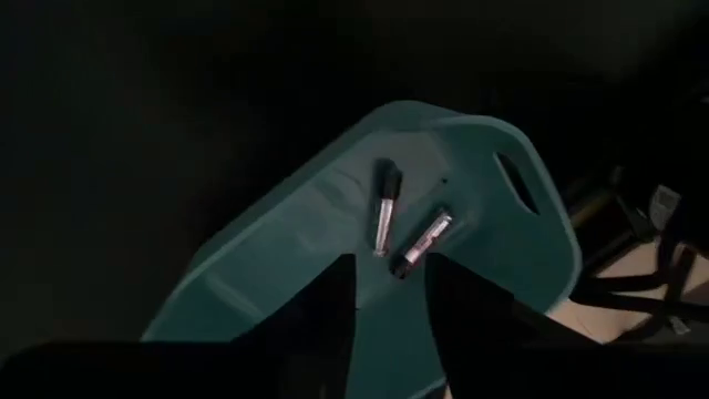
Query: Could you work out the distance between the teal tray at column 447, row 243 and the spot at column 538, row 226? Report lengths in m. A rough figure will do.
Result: approximately 0.04 m
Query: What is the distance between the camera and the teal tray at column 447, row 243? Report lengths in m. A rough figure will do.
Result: approximately 0.17 m
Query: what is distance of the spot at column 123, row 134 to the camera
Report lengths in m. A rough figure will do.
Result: approximately 0.14 m
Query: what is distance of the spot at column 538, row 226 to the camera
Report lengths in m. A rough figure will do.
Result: approximately 0.14 m
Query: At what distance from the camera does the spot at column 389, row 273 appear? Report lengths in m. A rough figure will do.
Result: approximately 0.18 m
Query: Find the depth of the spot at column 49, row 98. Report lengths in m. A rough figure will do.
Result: approximately 0.13 m
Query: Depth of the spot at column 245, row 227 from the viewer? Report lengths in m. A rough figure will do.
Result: approximately 0.12 m
